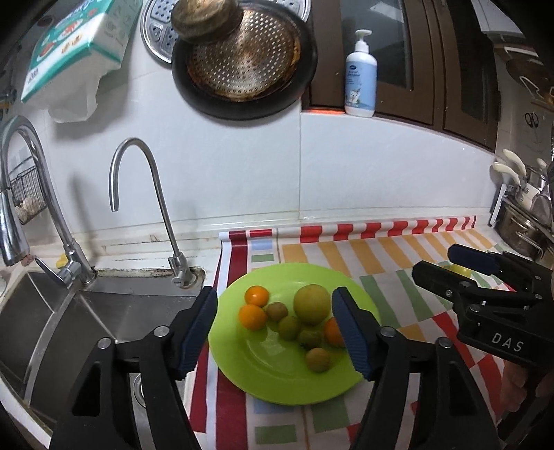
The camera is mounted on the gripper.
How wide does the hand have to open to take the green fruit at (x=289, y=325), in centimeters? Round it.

About 3cm

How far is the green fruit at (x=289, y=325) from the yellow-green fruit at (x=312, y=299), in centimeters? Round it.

About 4cm

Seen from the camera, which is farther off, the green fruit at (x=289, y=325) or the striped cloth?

The striped cloth

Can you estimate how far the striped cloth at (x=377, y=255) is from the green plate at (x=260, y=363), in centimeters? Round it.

About 29cm

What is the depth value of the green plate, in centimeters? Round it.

About 21cm

